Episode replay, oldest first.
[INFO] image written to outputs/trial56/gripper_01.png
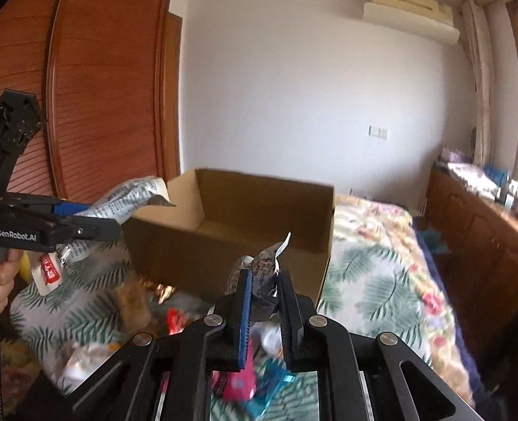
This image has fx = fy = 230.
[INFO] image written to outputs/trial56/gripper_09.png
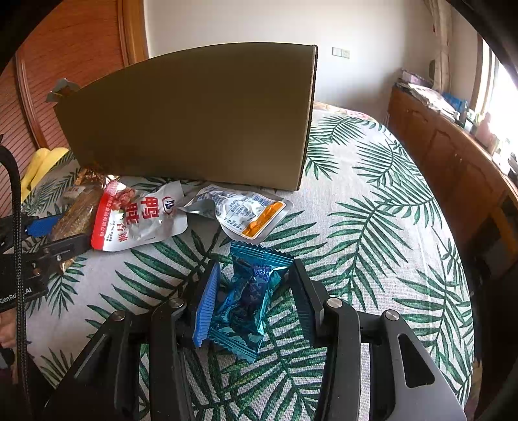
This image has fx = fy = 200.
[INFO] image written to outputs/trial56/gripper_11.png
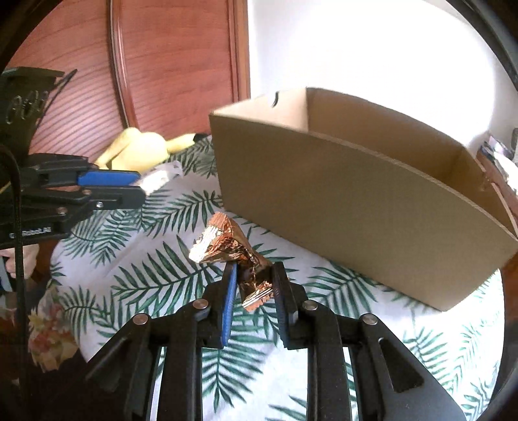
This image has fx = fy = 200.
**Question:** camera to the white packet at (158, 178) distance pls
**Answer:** 143 millimetres

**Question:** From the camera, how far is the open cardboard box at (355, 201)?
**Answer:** 128 millimetres

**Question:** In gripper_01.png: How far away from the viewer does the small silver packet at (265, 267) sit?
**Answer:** 119 millimetres

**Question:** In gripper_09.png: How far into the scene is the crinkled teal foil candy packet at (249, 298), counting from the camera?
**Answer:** 102 millimetres

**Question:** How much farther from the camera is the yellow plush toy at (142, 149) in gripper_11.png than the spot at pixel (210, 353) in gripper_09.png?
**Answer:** 464 millimetres

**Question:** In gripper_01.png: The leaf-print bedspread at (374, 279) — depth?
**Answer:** 361 millimetres

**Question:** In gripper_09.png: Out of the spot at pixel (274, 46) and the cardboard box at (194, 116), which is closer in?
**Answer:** the spot at pixel (274, 46)

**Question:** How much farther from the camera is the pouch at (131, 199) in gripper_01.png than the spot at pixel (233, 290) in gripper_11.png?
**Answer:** 99 millimetres

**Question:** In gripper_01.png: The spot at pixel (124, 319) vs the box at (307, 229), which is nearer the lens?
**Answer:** the spot at pixel (124, 319)

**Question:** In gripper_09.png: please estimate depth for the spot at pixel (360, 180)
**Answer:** 189 millimetres

